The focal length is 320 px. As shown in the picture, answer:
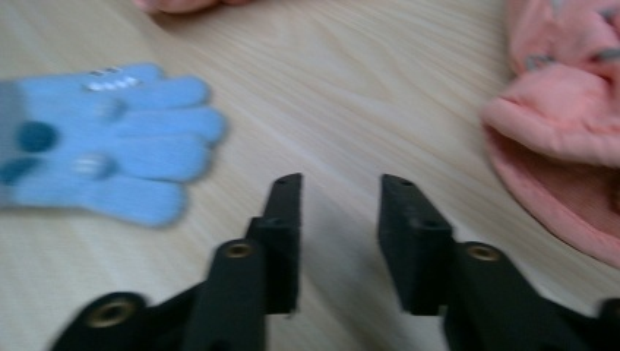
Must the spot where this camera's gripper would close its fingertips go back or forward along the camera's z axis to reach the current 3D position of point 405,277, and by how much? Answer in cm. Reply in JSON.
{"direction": "back", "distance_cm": 4.0}

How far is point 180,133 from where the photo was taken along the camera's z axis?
0.133 m

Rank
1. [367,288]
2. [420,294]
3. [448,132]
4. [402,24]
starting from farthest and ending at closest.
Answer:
[402,24] > [448,132] > [367,288] > [420,294]

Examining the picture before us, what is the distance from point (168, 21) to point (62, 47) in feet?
0.193

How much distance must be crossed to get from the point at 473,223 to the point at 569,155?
0.039 m

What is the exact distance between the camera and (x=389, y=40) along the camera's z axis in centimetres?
16.7

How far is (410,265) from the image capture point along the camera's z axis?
70mm

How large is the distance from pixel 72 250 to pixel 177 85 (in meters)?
0.081

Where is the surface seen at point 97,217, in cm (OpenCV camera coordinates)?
(-8.3, 1.6, 12.3)

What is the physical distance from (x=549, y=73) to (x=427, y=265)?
80 millimetres

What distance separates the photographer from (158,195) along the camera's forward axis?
0.395 ft

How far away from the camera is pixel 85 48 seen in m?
0.172

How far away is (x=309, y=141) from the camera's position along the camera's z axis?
0.137 m

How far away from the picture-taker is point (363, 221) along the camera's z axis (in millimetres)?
118

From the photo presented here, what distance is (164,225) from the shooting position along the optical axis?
12.0cm

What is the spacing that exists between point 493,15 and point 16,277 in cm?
24.9

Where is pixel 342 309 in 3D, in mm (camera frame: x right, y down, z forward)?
(11, 44, 103)

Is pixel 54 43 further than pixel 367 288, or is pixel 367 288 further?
pixel 54 43

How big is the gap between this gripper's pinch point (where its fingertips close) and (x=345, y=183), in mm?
15

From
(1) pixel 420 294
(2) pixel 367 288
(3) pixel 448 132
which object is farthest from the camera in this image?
(3) pixel 448 132

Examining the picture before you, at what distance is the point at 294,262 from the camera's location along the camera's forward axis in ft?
0.233

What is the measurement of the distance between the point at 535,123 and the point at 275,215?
8.2 centimetres

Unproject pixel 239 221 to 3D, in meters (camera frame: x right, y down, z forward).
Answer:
(-0.027, 0.017, 0.120)

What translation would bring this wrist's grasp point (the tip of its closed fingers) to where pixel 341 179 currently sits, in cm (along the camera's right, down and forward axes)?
(0.4, -0.5, 1.5)

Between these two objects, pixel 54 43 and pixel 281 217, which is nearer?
pixel 281 217

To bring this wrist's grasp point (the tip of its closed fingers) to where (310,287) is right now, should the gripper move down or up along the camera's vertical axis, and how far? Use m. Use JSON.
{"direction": "down", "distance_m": 0.031}

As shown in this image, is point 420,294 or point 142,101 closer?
point 420,294
